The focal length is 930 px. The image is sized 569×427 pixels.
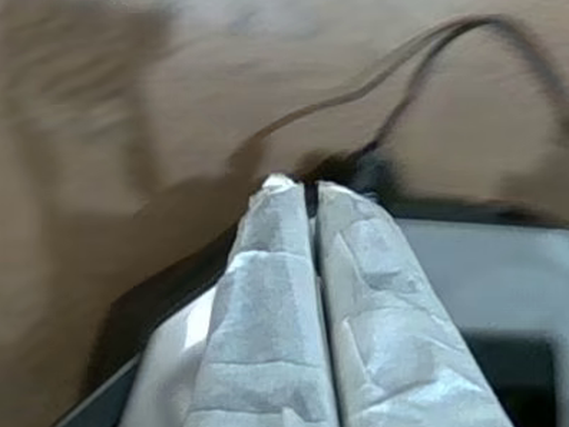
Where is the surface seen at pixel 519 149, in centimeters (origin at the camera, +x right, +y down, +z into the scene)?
(25.5, -6.8, 104.1)

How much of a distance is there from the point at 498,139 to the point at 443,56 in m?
0.115

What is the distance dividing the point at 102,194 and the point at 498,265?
395 millimetres

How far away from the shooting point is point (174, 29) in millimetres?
903

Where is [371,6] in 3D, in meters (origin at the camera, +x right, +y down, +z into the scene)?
(0.085, -0.206, 0.950)

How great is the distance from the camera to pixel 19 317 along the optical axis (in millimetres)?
943

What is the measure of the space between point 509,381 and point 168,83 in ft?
1.394

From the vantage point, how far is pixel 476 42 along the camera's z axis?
3.250 feet

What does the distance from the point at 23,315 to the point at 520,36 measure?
59.5cm

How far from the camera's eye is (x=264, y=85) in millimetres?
944

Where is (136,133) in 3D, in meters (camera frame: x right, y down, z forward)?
(-0.147, -0.078, 0.922)

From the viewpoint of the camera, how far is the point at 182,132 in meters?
0.935

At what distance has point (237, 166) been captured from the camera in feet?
3.150

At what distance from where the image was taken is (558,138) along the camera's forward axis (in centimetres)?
104.9

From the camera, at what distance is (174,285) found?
0.811 meters

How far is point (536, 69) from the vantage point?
1.018m
